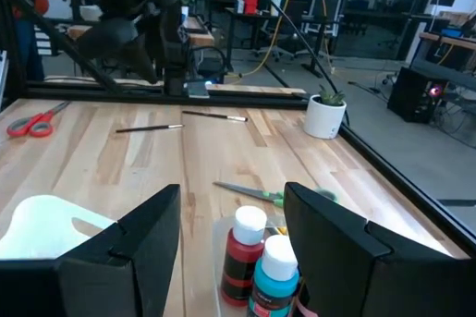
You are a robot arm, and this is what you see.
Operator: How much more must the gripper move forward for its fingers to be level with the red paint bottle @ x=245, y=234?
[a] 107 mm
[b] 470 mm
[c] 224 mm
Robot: a
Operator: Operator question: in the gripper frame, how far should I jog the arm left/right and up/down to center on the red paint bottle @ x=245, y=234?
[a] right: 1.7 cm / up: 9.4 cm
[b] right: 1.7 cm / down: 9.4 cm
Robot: b
